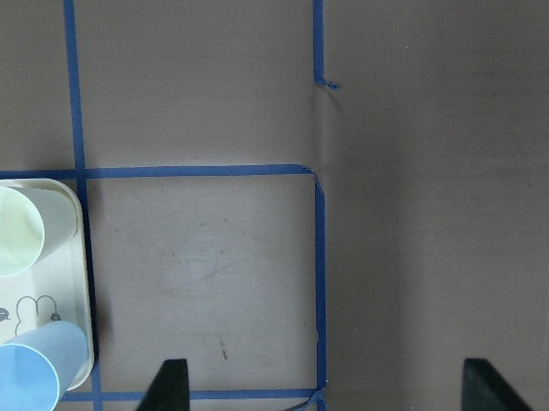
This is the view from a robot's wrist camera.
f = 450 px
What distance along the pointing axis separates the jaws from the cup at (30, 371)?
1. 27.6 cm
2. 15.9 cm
1
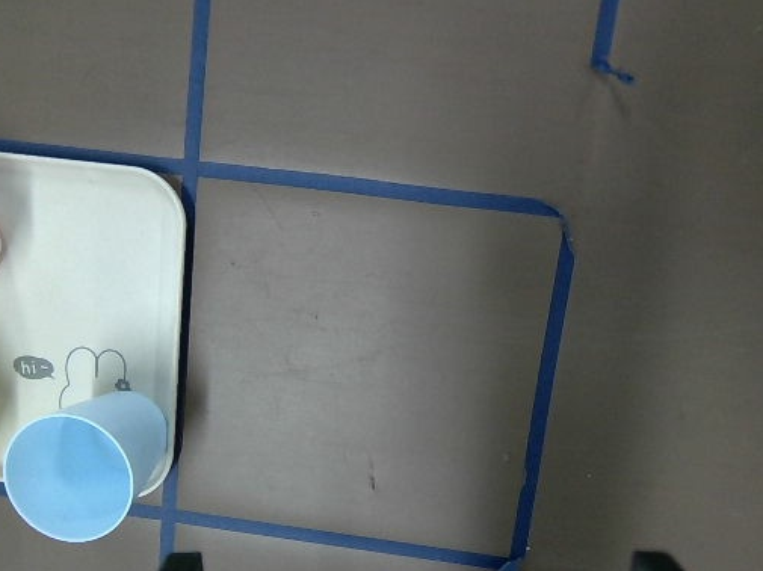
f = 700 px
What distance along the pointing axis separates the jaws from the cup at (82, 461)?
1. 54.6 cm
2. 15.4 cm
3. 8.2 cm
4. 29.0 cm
4
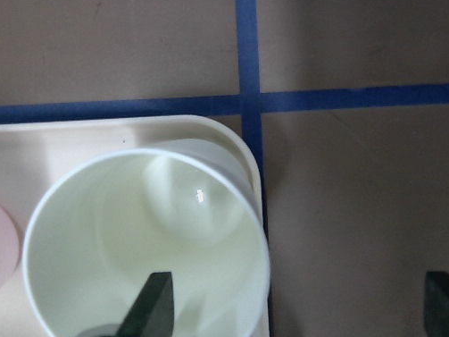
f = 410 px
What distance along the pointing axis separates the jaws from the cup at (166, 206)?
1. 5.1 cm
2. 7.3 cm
1
